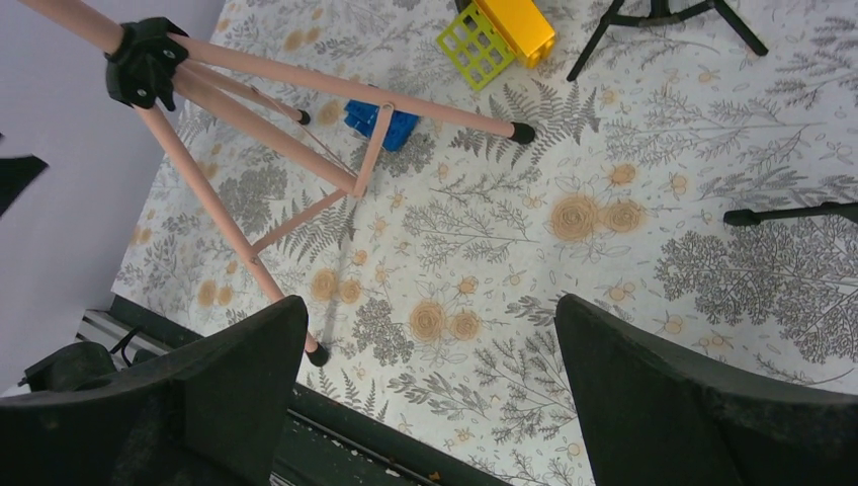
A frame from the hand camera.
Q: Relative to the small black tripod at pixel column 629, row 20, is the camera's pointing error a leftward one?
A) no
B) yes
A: B
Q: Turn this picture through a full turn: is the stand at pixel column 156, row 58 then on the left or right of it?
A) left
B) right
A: A
